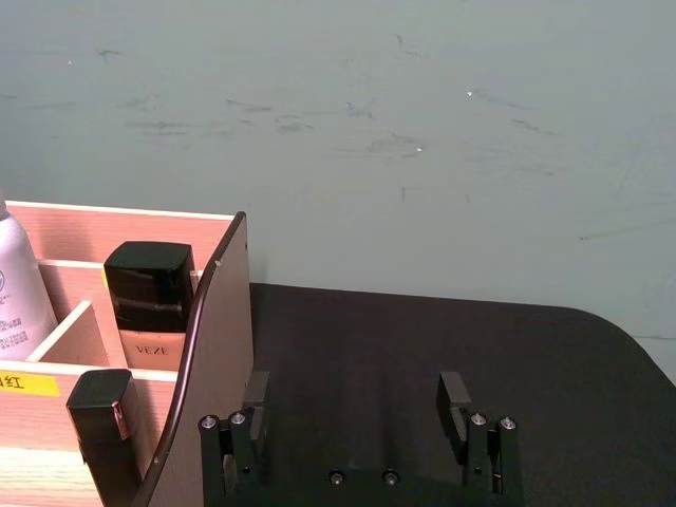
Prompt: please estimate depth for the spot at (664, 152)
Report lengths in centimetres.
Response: 37.5 centimetres.

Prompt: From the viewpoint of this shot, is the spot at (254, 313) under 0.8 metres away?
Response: Yes.

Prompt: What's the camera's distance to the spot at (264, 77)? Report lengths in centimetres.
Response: 35.9 centimetres.

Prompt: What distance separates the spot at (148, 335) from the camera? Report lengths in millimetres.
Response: 218 millimetres.

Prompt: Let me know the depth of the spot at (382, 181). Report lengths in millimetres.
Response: 400 millimetres.

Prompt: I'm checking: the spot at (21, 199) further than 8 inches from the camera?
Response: Yes.

